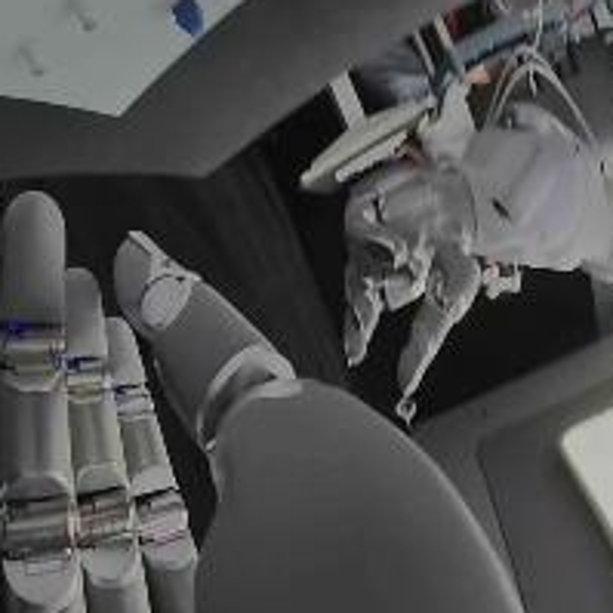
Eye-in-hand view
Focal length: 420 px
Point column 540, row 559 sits 5.7 feet from the camera.
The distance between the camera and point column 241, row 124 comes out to 2.2 feet.
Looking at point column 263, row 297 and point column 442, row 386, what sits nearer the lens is point column 263, row 297.
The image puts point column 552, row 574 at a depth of 5.3 feet.
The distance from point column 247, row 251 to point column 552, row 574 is 6.1 feet.
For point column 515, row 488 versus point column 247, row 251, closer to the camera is point column 247, row 251.
